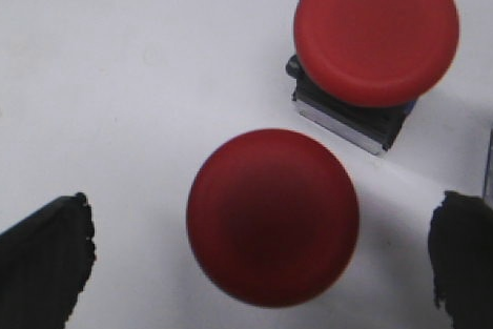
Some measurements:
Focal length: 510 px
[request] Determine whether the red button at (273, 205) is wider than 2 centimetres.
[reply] yes
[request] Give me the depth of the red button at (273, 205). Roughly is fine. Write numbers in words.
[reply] eleven centimetres
